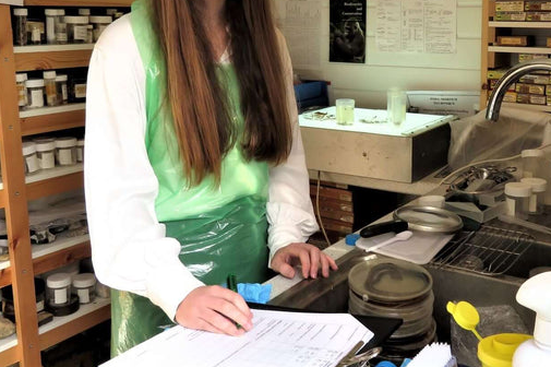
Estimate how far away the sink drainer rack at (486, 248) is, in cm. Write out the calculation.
Endpoints: (431, 263), (529, 241)
Real size ≈ 21.8 cm
Size in the image = √((529 − 431)² + (263 − 241)²) = 100 px
Focal length ≈ 630 px
Distance = focal length × real size / size in the image = 630 × 21.8 / 100 = 137.3 cm
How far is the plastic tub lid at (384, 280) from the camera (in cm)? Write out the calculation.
Endpoints: (347, 274), (432, 289)
Real size ≈ 15.6 cm
Size in the image = √((432 − 347)² + (289 − 274)²) = 86 px
Distance = focal length × real size / size in the image = 630 × 15.6 / 86 = 114.3 cm
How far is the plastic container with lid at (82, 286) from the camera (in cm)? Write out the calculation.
Endpoints: (83, 273), (83, 304)
Real size ≈ 11.7 cm
Size in the image = 304 − 273 = 31 px
Distance = focal length × real size / size in the image = 630 × 11.7 / 31 = 237.8 cm
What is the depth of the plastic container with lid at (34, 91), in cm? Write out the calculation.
Endpoints: (34, 78), (35, 108)
Real size ≈ 9.9 cm
Size in the image = √((35 − 34)² + (108 − 78)²) = 30 px
Distance = focal length × real size / size in the image = 630 × 9.9 / 30 = 207.9 cm
